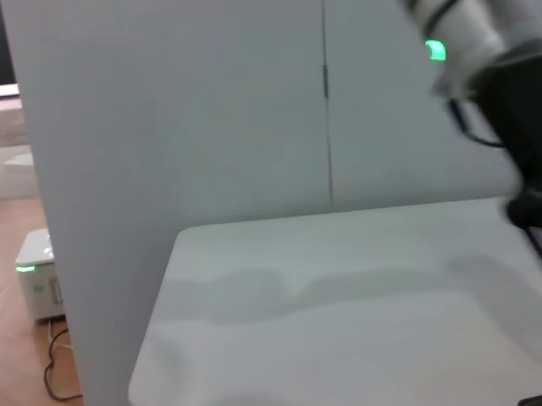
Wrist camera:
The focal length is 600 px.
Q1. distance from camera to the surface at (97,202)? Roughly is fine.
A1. 77 cm.

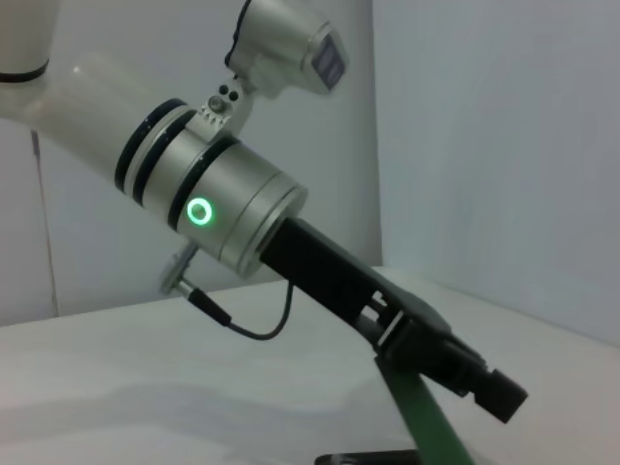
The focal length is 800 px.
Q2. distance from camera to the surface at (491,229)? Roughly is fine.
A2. 72 cm.

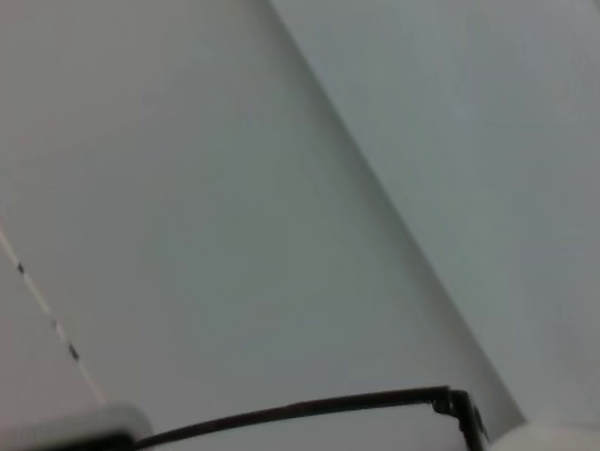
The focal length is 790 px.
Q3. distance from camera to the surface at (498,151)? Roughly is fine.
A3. 62 cm.

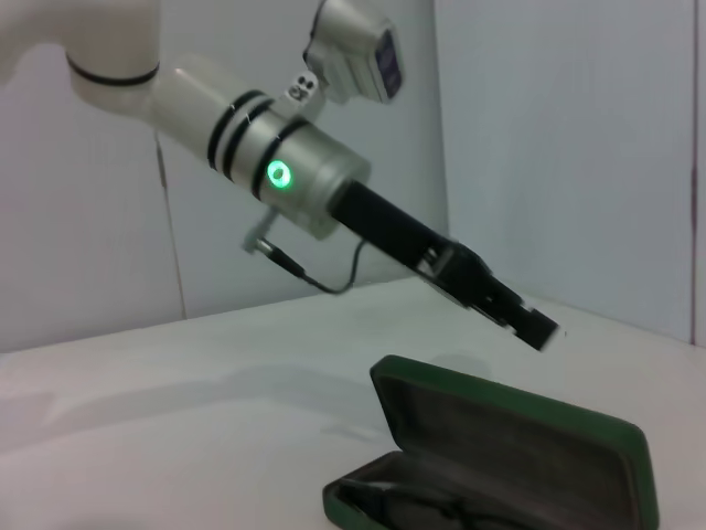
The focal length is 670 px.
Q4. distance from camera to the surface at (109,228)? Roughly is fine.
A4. 72 cm.

